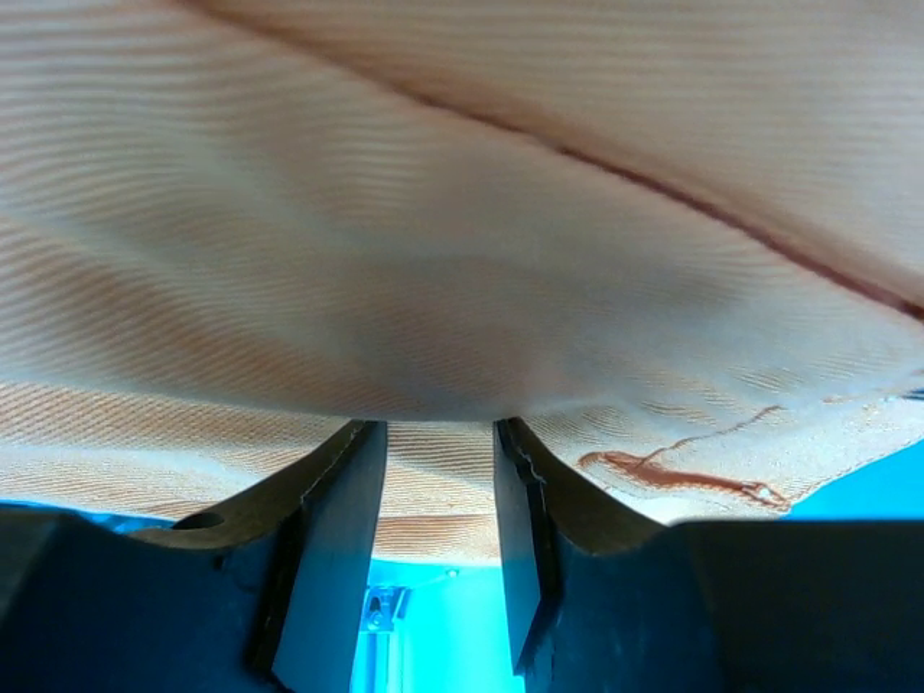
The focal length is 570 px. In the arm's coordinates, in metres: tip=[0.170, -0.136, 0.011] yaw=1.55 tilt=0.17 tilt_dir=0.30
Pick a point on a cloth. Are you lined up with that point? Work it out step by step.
Cloth: pixel (621, 224)
Where the gripper would land: (438, 417)
Gap right in the image ~ 0.032 m
Gap up in the image ~ 0.072 m
Image right, in the arm's axes = (cos(yaw), sin(yaw)) = (cos(1.55), sin(1.55)) = (0.021, 1.000)
Image up, in the arm's axes = (-sin(yaw), cos(yaw)) = (-1.000, 0.021)
Move = gap right * image right + gap up * image up = 0.032 * (0.021, 1.000) + 0.072 * (-1.000, 0.021) = (-0.071, 0.034) m
Target = tip + move = (0.170, -0.136) + (-0.071, 0.034) = (0.099, -0.102) m
Length of the move = sqrt((-0.071)**2 + 0.034**2) = 0.079 m
Lined up (within 0.02 m)? 0.079 >= 0.02, so no
